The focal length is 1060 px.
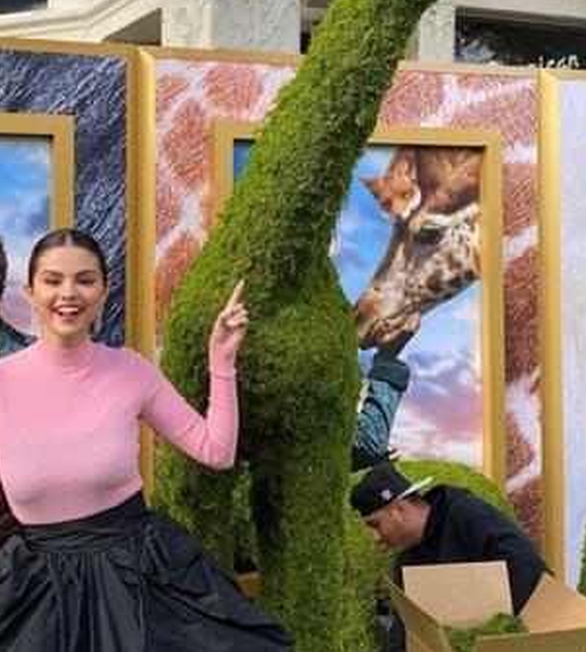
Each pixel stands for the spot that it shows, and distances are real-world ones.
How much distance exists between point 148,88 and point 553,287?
6.44 feet

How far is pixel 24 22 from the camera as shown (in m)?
11.1

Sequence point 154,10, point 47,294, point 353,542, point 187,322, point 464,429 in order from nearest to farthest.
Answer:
point 47,294
point 187,322
point 353,542
point 464,429
point 154,10

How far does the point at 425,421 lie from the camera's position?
4428mm

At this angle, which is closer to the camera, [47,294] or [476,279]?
[47,294]

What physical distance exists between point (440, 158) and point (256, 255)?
244 cm

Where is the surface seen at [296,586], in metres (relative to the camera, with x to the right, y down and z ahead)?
(0.01, 0.54, 2.21)

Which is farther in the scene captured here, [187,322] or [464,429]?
[464,429]

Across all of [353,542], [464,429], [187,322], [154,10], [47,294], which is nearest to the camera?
[47,294]

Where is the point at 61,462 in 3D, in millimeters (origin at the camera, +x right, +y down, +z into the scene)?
(-398, 234, 1805)

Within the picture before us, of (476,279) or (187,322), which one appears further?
(476,279)

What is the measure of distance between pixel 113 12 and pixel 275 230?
8771mm

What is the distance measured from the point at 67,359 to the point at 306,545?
26.5 inches

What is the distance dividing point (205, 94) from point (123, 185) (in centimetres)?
47

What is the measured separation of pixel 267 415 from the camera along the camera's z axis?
7.09ft

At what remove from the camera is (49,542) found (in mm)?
1833

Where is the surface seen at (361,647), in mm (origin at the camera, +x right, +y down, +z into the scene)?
(228, 1081, 3576)

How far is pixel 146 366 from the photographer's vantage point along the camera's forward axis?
6.43 ft

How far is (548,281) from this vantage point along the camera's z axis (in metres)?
4.66

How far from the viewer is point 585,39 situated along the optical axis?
32.3ft

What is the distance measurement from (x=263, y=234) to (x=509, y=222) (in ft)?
8.66

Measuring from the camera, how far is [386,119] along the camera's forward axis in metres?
4.34

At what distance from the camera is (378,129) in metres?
4.30
